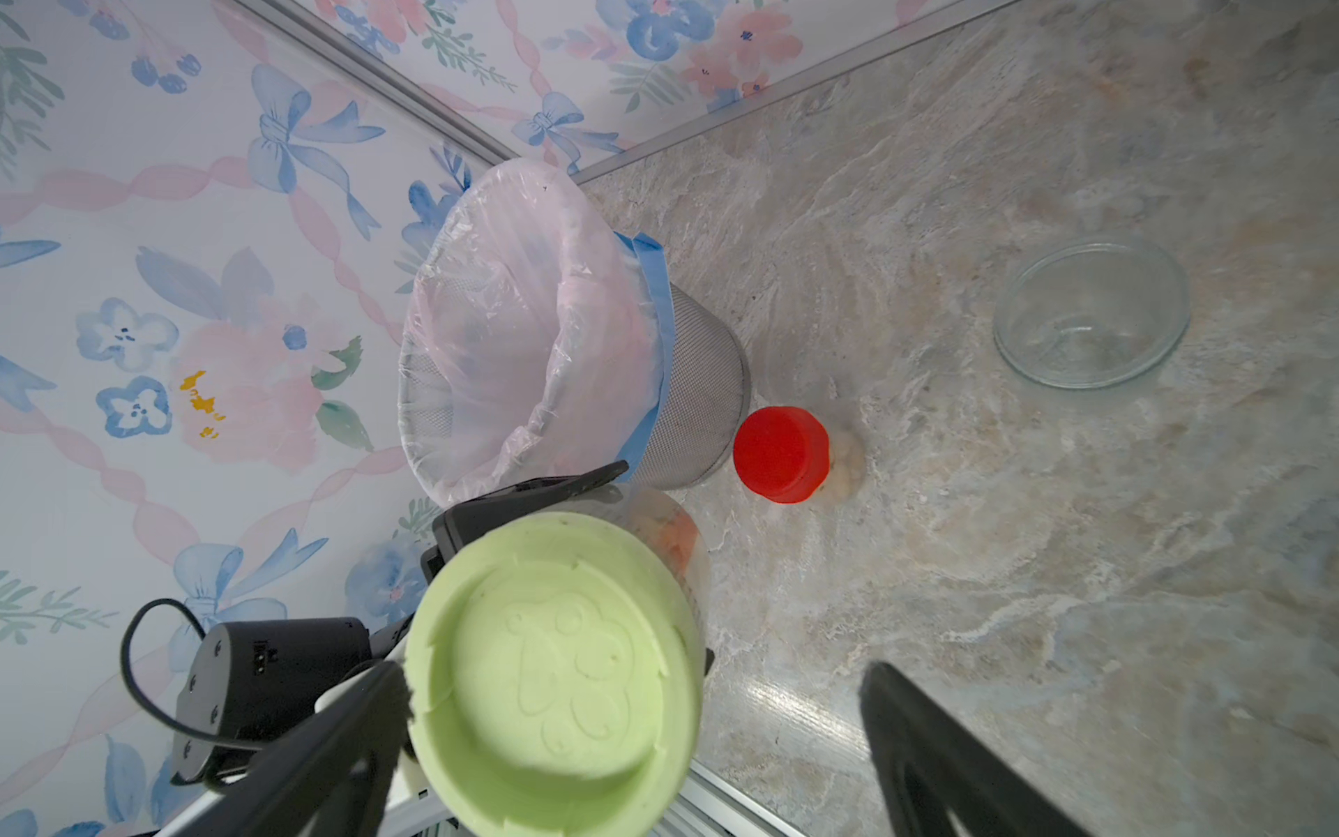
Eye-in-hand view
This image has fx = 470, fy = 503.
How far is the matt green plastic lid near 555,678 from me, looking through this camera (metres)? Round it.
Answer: ~0.11 metres
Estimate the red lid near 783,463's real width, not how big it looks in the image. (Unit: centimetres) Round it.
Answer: ~7 centimetres
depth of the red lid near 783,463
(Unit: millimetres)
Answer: ~354 millimetres
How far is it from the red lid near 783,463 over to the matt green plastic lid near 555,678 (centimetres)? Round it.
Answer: ~28 centimetres
